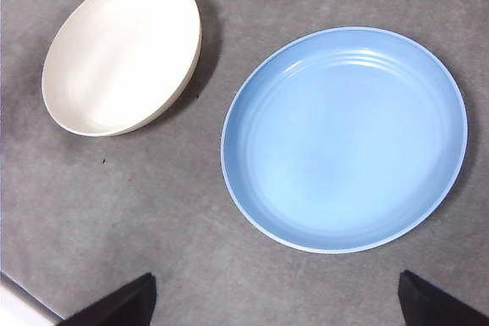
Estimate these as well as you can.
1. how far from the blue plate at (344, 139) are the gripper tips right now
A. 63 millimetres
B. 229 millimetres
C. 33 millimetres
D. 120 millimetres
B
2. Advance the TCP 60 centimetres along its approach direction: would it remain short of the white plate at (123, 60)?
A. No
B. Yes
A
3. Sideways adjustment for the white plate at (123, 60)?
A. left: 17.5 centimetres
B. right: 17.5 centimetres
A
